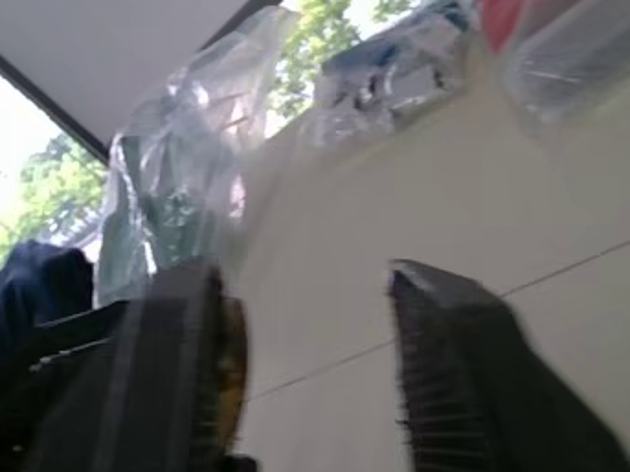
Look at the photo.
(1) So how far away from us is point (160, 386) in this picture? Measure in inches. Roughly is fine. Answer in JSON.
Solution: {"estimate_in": 3}
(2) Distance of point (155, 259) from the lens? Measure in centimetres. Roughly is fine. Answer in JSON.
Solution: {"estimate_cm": 55}
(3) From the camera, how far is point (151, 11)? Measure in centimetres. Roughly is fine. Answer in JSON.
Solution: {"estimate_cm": 82}
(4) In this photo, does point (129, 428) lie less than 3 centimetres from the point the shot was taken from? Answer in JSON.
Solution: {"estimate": false}
